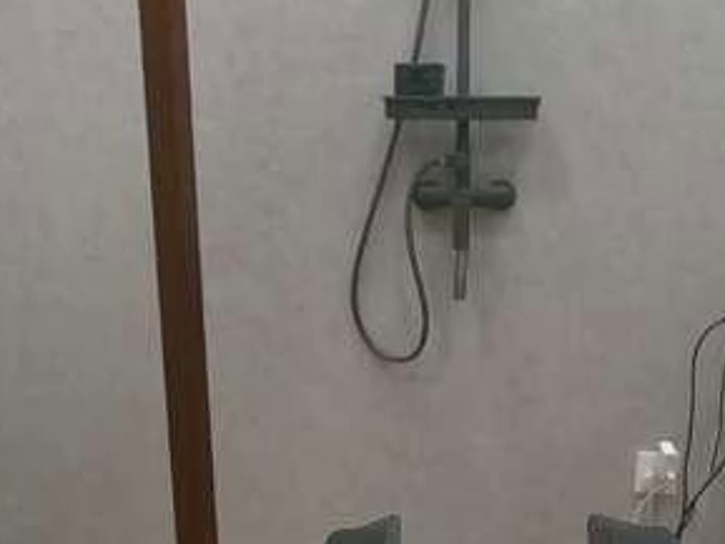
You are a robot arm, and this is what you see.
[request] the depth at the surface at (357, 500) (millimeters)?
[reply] 2036 millimeters
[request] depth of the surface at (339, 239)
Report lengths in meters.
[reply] 1.958 meters
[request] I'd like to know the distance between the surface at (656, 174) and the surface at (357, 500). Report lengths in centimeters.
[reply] 89.1 centimeters
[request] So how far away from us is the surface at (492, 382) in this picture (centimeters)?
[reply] 195.6 centimeters
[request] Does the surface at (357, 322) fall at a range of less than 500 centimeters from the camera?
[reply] Yep
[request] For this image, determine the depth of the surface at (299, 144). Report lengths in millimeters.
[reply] 1942 millimeters
